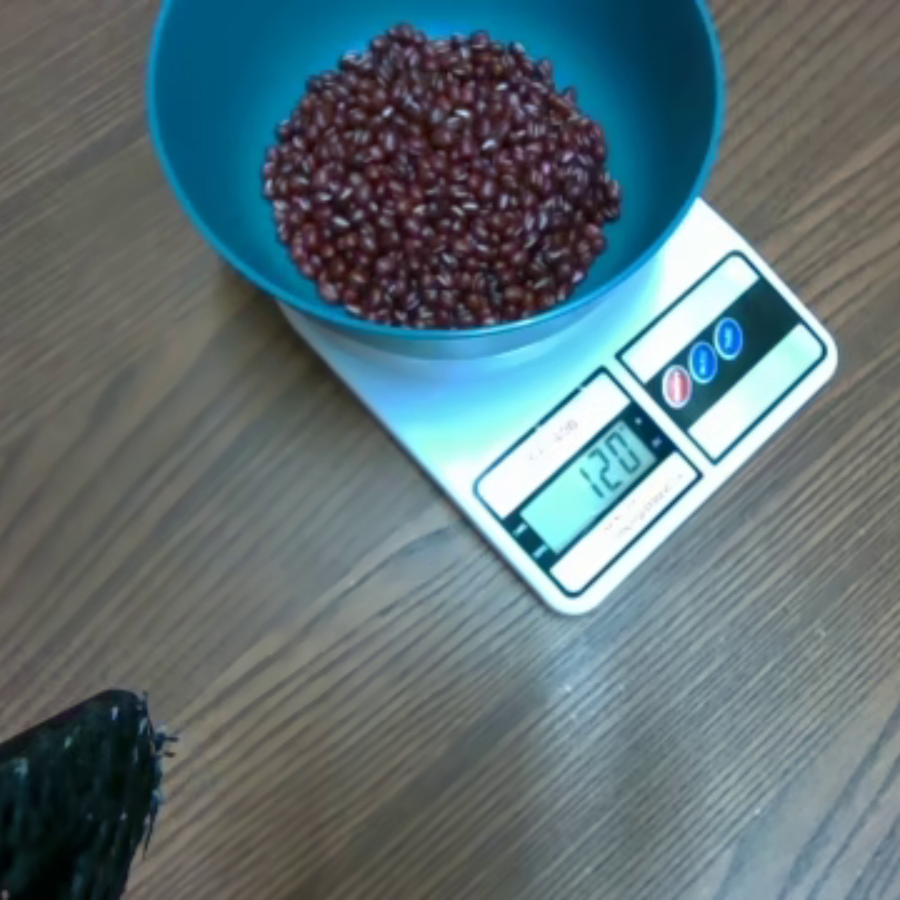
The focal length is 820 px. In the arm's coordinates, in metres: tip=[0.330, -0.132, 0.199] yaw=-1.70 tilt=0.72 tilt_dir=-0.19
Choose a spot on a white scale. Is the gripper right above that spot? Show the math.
White scale: at (631, 443)
Spot straight below the gripper: (518, 696)
Offset right in the image ≈ 0.039 m
Offset up in the image ≈ 0.090 m
Image right, in the arm's axes = (cos(yaw), sin(yaw)) = (cos(-1.70), sin(-1.70)) = (-0.129, -0.992)
Image up, in the arm's axes = (-sin(yaw), cos(yaw)) = (0.992, -0.129)
Move = offset right × image right + offset up × image up = 0.039 × (-0.129, -0.992) + 0.090 × (0.992, -0.129) = (0.084, -0.050) m
Goal = tip + move = (0.330, -0.132) + (0.084, -0.050) = (0.414, -0.182) m
Distance to move = √(0.084² + (-0.050)²) = 0.098 m
Lined up (within 0.02 m)? 0.098 ≥ 0.02, so no
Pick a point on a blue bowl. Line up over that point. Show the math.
Blue bowl: at (431, 156)
Spot straight below the gripper: (518, 696)
Offset right in the image ≈ -0.035 m
Offset up in the image ≈ 0.179 m
Image right, in the arm's axes = (cos(yaw), sin(yaw)) = (cos(-1.70), sin(-1.70)) = (-0.129, -0.992)
Image up, in the arm's axes = (-sin(yaw), cos(yaw)) = (0.992, -0.129)
Move = offset right × image right + offset up × image up = -0.035 × (-0.129, -0.992) + 0.179 × (0.992, -0.129) = (0.182, 0.012) m
Goal = tip + move = (0.330, -0.132) + (0.182, 0.012) = (0.512, -0.120) m
Distance to move = √(0.182² + 0.012²) = 0.182 m
Lined up already (within 0.02 m)? 0.182 ≥ 0.02, so no
